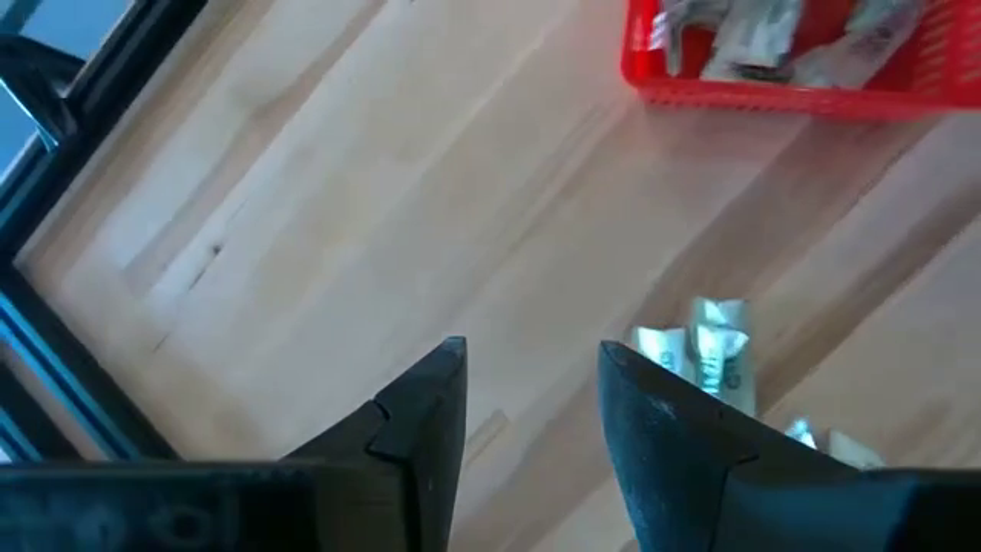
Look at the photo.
How far is the red basket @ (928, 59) laterally from where the fingertips are in millimeters? Format: JSON Count right as positive.
Answer:
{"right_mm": 192}
In the wrist camera image, does the gripper need to move up or down to point straight at the red basket? Format: JSON
Answer:
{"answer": "up"}
how far ahead along the gripper direction is the red basket
Report lengths in millimeters. Format: JSON
Answer:
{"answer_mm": 155}
